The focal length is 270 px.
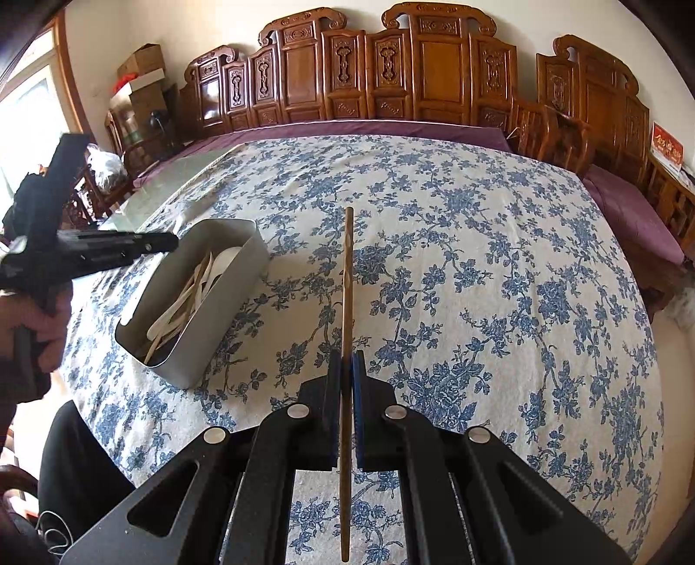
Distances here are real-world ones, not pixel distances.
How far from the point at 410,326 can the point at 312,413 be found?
18.7cm

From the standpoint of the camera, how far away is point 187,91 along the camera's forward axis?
1.253 meters

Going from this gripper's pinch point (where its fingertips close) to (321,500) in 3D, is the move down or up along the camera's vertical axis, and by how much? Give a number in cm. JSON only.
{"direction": "down", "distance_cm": 12.3}

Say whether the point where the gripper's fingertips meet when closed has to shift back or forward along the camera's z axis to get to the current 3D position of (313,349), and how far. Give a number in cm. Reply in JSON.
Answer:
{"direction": "forward", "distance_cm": 11.9}

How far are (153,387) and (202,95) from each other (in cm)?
194.1

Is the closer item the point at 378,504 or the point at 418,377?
the point at 378,504

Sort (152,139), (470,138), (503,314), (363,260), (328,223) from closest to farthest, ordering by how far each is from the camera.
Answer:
(503,314) → (363,260) → (328,223) → (470,138) → (152,139)

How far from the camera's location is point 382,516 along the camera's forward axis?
0.482 feet

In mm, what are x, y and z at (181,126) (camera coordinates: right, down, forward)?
(-1251, -1265, 1452)

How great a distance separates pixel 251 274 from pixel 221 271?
0.047 m

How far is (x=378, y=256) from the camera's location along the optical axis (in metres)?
0.315

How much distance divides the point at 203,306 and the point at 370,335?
163 mm

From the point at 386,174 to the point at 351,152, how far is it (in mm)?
142

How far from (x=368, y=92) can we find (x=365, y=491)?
1398 mm

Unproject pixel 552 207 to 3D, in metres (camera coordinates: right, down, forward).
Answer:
(0.362, -0.150, 0.349)

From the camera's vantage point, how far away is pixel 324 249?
33.4 centimetres

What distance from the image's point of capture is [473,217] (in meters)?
0.345

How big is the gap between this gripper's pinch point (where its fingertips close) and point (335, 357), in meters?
0.017

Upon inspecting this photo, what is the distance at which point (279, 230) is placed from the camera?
37.5 cm

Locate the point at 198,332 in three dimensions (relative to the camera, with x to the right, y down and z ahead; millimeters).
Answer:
(-143, 38, 230)

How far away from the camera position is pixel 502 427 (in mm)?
175

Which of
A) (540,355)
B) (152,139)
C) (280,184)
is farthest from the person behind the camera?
(152,139)

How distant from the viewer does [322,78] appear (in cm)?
102.6

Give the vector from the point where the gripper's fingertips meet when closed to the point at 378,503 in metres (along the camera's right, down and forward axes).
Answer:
(0.024, 0.121, 0.026)

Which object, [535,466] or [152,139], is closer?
[535,466]

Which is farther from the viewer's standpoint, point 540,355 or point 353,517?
point 540,355

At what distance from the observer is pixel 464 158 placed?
0.474 meters
